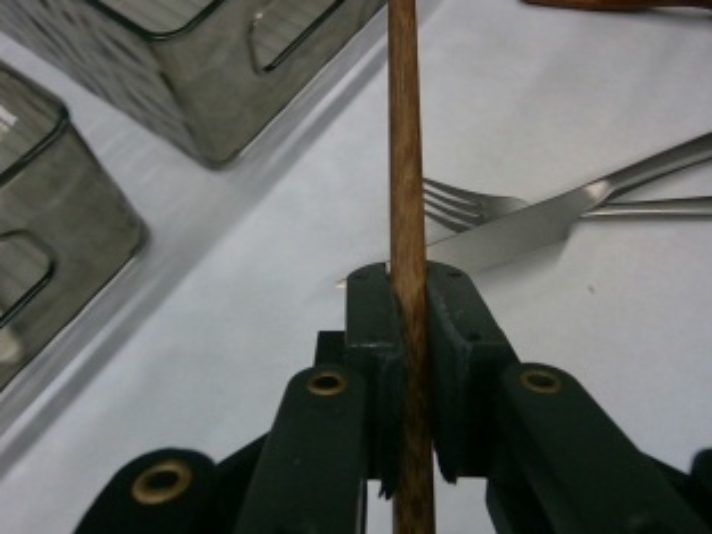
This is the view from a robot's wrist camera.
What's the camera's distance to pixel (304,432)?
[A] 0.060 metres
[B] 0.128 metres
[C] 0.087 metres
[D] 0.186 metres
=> [A] 0.060 metres
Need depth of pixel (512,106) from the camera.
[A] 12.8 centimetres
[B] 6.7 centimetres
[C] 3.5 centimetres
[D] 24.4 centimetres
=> [D] 24.4 centimetres
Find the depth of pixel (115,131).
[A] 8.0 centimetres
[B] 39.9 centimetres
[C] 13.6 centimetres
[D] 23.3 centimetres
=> [D] 23.3 centimetres
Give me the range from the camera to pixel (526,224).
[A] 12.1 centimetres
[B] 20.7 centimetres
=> [B] 20.7 centimetres
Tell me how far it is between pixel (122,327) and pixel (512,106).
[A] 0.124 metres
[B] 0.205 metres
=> [B] 0.205 metres
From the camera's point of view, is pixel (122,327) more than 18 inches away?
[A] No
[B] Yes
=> [A] No
